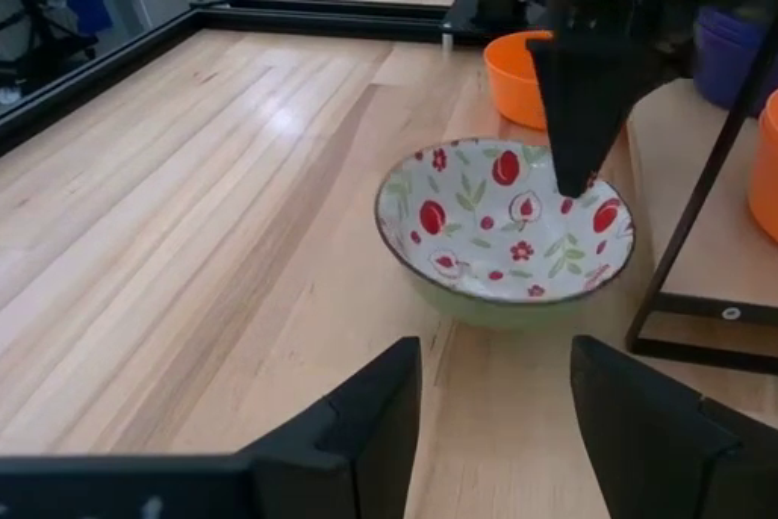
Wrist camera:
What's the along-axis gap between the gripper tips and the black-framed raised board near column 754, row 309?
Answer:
10.6 centimeters
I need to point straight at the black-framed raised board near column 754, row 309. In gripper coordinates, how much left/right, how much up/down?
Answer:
right: 12.5 centimeters; down: 3.3 centimeters
